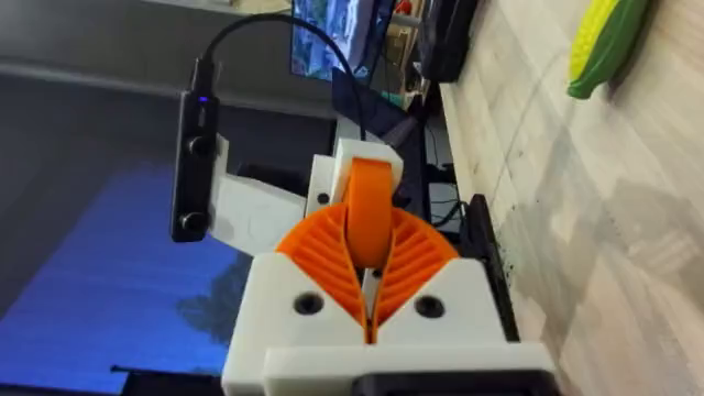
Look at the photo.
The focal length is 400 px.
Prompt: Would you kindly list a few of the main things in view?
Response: Gripper fingers, toy corn, wooden tabletop, lit screen, black cable

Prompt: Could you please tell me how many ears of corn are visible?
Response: One

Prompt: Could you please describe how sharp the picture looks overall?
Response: The picture is somewhat soft and grainy, with little fine detail.

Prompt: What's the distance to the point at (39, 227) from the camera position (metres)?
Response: 2.37

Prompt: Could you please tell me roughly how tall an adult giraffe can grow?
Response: An adult giraffe can grow to about 5.5 metres tall.

